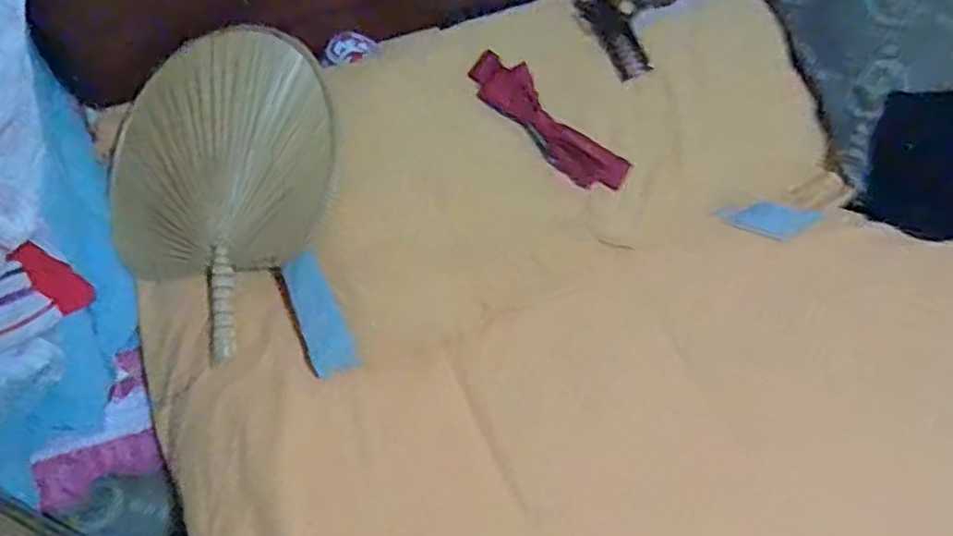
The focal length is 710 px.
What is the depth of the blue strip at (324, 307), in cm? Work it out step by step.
Opposite edges: (298, 257), (340, 371)
Actual size ≈ 12.5 cm
Size in the image = √((340 − 298)² + (371 − 257)²) = 121 px
Depth = focal length × actual size ÷ size in the image = 710 × 12.5 ÷ 121 = 73.3 cm
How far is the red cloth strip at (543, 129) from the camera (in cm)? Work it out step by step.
Opposite edges: (478, 59), (619, 189)
Actual size ≈ 21.5 cm
Size in the image = √((619 − 478)² + (189 − 59)²) = 192 px
Depth = focal length × actual size ÷ size in the image = 710 × 21.5 ÷ 192 = 79.5 cm
